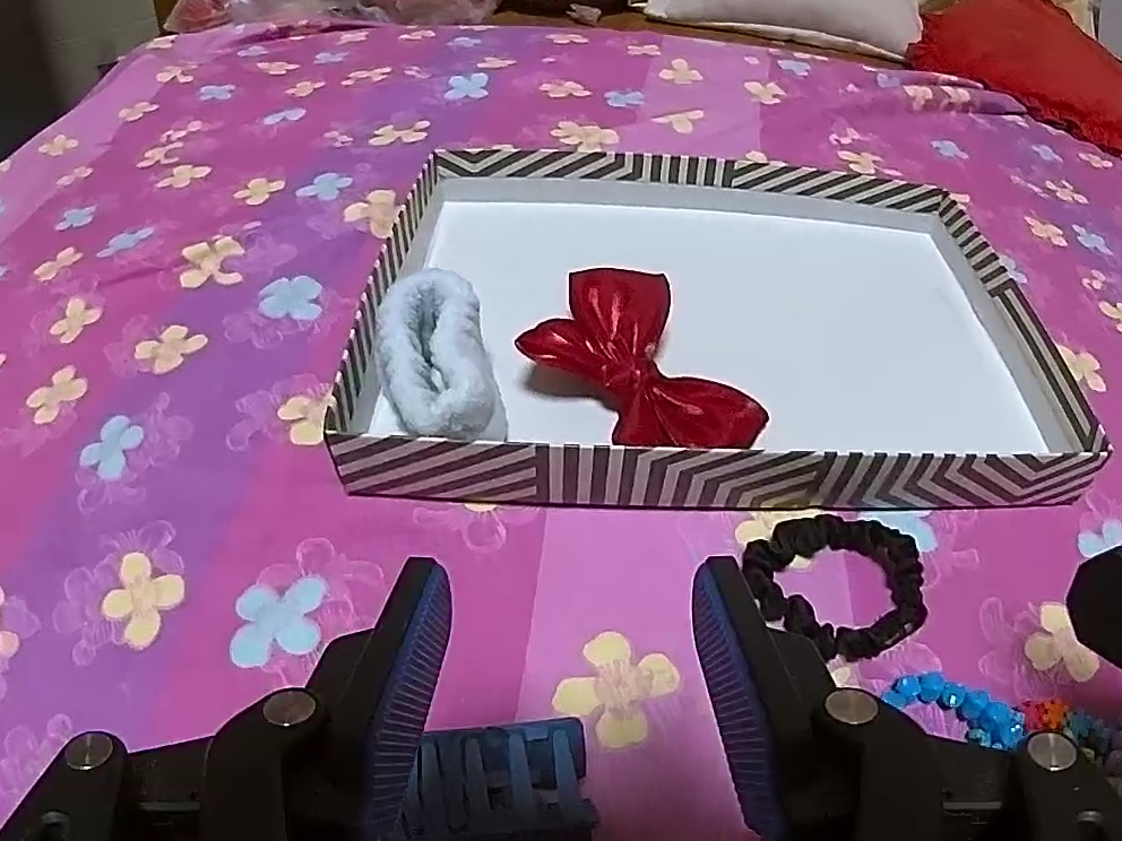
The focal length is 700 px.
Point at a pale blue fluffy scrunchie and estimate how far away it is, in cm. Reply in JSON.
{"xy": [438, 373], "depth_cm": 25.8}
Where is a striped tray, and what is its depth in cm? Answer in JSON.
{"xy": [687, 480], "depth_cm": 24.7}
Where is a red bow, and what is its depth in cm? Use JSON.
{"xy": [640, 361], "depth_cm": 29.2}
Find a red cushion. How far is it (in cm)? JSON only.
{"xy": [1047, 79], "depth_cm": 64.2}
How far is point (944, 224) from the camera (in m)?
0.39
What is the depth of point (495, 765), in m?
0.15
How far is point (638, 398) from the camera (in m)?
0.27
